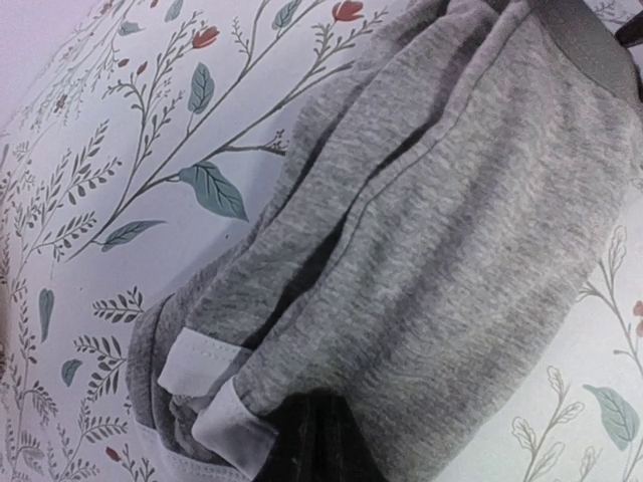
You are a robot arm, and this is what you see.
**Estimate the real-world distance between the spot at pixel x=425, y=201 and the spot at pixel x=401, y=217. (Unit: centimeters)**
0.7

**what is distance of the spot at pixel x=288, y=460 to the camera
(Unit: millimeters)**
61

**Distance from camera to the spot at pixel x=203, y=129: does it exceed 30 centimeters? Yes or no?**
No

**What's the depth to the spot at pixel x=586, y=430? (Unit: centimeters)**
7.7

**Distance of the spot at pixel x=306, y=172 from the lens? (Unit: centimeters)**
9.4

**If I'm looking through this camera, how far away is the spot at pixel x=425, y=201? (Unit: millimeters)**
80

